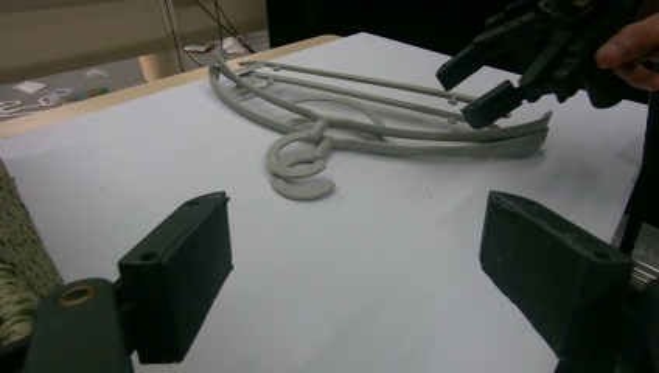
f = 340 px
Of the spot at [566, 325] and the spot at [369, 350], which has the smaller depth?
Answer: the spot at [566, 325]
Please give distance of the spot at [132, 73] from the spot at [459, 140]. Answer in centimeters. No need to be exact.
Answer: 229 centimetres
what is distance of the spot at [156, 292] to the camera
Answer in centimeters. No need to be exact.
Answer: 7 centimetres
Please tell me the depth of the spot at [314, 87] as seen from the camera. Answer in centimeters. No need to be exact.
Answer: 42 centimetres
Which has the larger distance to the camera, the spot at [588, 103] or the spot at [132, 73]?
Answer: the spot at [132, 73]
